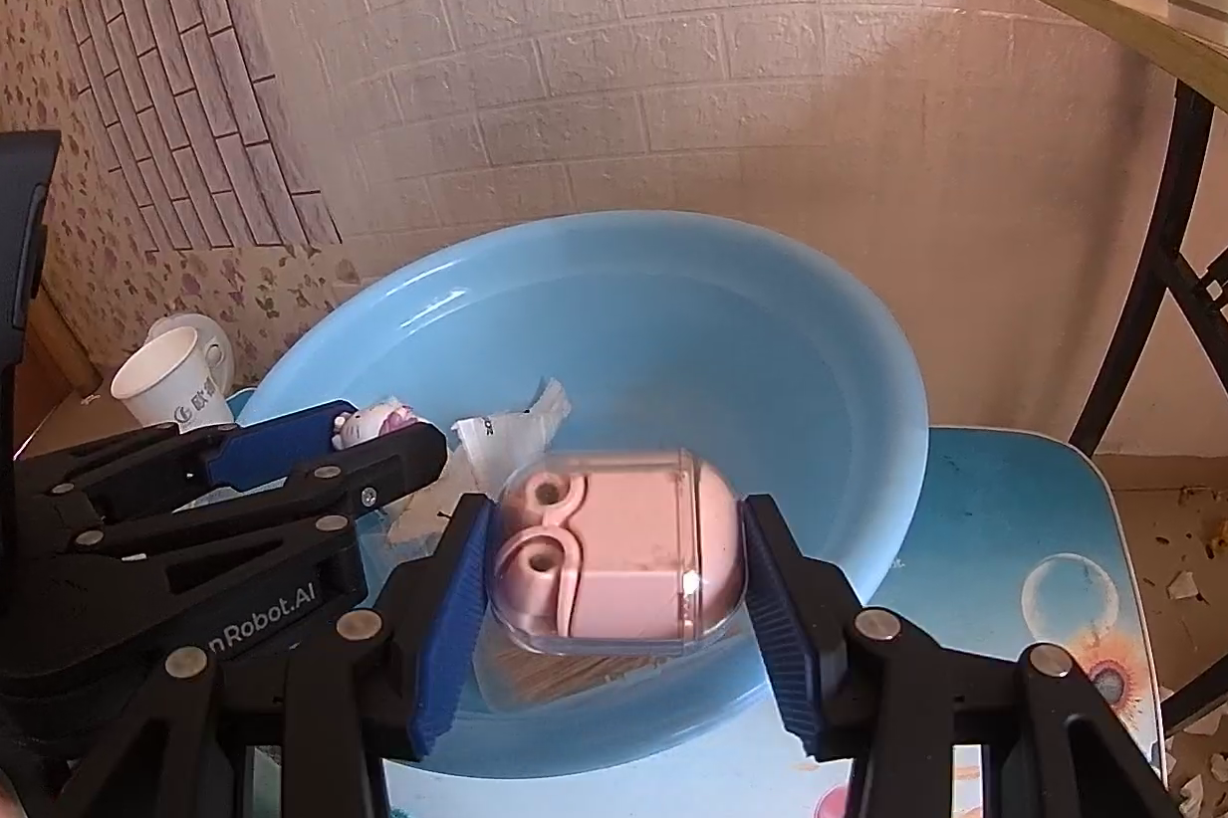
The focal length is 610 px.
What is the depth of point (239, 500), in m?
0.115
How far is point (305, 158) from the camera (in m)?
0.786
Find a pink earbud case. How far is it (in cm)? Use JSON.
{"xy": [615, 551], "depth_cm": 10.2}
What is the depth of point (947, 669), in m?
0.063
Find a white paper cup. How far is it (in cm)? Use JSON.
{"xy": [167, 385], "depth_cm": 29.6}
